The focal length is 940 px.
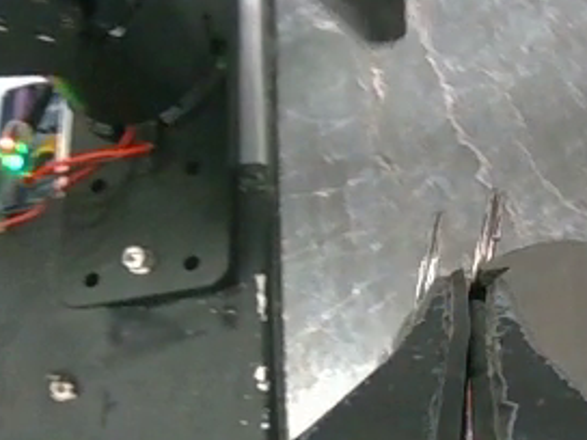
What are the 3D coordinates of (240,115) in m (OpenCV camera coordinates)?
(-0.019, -0.043, 0.388)

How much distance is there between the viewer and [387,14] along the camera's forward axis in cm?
13.1

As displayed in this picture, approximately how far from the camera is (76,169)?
1.284 ft

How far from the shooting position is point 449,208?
345 millimetres

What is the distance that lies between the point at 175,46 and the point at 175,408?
0.438 feet

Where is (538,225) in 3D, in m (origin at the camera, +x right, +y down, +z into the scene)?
(0.090, 0.002, 0.330)

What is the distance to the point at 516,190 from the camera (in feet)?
1.110

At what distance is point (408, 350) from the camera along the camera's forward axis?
109 mm

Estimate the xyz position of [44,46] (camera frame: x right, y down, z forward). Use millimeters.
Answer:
(-77, -56, 317)

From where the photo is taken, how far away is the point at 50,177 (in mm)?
398

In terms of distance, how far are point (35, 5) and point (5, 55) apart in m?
0.036

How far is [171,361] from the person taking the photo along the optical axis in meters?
0.358

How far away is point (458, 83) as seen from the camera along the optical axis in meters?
0.364

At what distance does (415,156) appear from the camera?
35.8 centimetres
